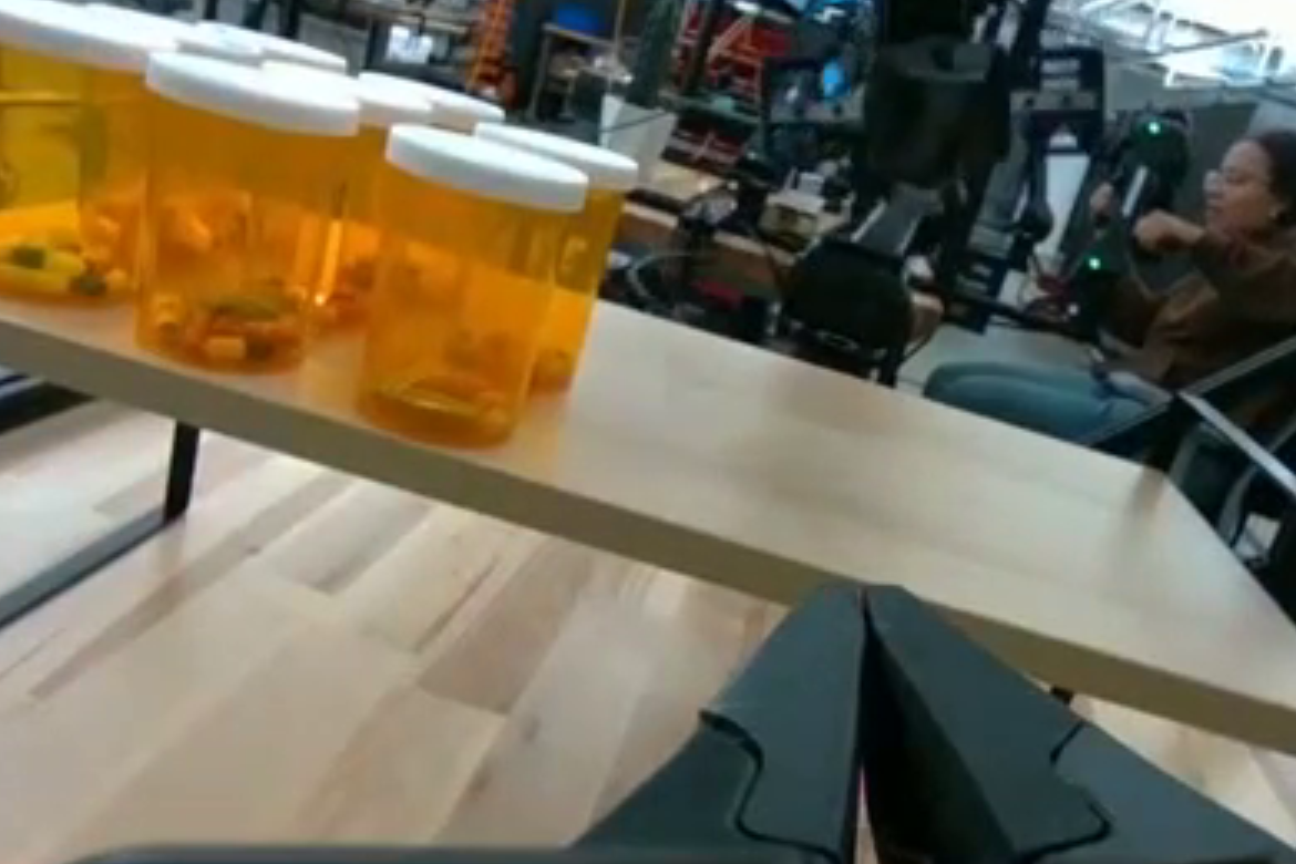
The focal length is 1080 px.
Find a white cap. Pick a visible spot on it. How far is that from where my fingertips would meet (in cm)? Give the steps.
Where the fingertips would meet: pixel (877, 639), depth ≈ 11.0 cm
White cap: pixel (456, 161), depth ≈ 23.2 cm
Forward = object depth - fingertip depth = 23.2 - 11.0 = 12.2 cm
Right of the fingertips ≈ -7.9 cm
Down from the fingertips ≈ -8.2 cm
Total distance = √(forward² + right² + down²) = √(12.2² + (-7.9)² + (-8.2)²) = 16.7 cm
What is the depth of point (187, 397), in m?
0.253
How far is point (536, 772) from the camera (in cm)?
37.5
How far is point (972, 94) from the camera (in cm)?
56.4
